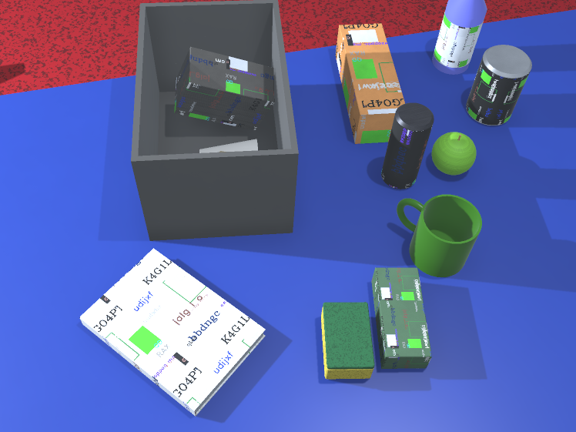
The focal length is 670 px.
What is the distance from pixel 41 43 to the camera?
2173mm

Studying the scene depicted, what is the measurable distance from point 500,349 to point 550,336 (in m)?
0.072

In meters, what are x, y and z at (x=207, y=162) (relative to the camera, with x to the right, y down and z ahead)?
(-0.097, -0.064, 0.803)

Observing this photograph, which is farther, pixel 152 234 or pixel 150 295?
pixel 152 234

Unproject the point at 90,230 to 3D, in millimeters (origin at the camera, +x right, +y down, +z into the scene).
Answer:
(-277, 21, 932)

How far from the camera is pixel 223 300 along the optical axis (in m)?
0.854

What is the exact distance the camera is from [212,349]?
0.814 metres

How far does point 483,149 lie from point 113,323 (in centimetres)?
61.9

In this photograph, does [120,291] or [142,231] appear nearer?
[120,291]

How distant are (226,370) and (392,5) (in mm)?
1870

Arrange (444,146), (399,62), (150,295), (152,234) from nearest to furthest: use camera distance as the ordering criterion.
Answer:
(150,295) < (152,234) < (444,146) < (399,62)

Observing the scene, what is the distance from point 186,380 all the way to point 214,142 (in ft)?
1.296

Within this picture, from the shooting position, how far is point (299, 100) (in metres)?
1.098

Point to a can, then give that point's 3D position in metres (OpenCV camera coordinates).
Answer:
(406, 145), at (0.163, -0.097, 0.913)

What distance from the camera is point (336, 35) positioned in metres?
2.251

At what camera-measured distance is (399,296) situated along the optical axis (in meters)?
0.846

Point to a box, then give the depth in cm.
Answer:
(224, 89), 94.3 cm

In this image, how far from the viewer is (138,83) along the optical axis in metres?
0.866

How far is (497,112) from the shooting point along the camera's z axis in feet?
3.445
